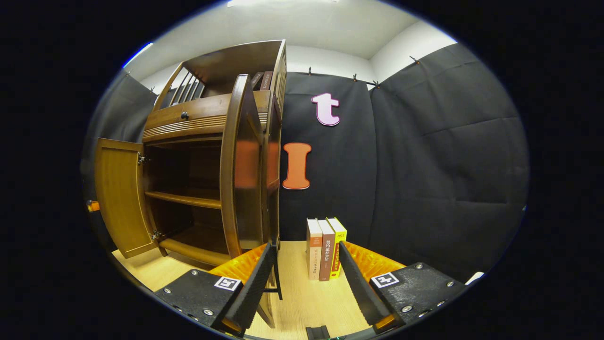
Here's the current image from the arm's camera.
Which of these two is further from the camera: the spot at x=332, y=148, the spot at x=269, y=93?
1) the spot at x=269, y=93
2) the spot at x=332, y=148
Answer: 2
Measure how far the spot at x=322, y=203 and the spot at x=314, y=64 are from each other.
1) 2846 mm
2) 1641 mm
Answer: 2
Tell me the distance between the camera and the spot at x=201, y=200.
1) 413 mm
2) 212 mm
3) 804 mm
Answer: 1
